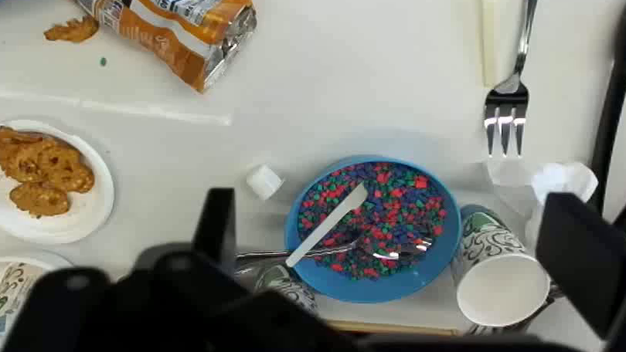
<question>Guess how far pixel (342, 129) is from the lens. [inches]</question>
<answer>about 23.0 in</answer>
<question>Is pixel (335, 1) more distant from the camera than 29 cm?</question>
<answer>yes</answer>
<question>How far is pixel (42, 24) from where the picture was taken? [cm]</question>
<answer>about 51.0 cm</answer>
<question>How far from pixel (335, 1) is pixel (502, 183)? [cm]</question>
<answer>about 24.8 cm</answer>
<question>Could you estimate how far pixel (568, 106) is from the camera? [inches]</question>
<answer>about 23.0 in</answer>
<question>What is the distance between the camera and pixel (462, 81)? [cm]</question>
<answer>about 56.4 cm</answer>
